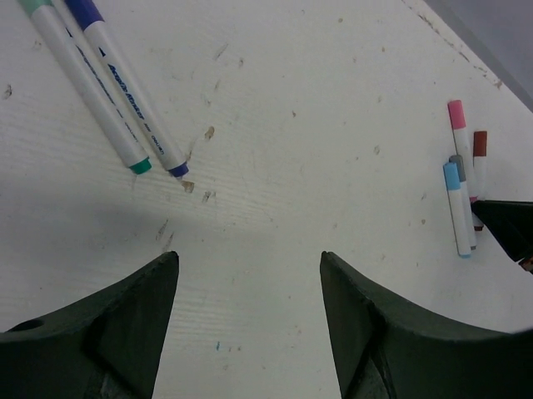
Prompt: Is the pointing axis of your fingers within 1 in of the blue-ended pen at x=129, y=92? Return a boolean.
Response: false

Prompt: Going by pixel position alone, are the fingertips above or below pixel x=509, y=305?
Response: above

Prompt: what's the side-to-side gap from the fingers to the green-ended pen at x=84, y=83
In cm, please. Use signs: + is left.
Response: 9

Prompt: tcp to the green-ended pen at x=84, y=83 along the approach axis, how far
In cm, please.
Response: 8

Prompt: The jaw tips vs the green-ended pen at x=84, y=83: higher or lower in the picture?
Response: lower

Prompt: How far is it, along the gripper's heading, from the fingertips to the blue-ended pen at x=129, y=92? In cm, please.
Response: 9

